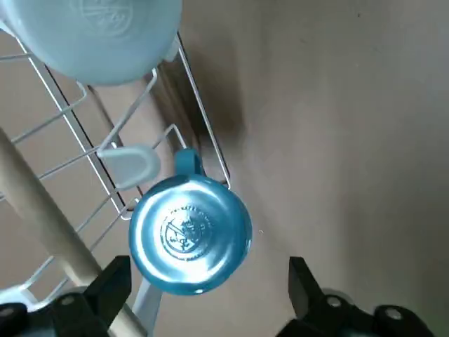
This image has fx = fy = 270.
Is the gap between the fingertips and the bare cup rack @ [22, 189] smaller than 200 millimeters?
yes
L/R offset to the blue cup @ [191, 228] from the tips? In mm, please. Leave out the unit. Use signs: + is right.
-10
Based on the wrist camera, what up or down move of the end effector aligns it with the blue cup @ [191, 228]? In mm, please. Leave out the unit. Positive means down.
-21
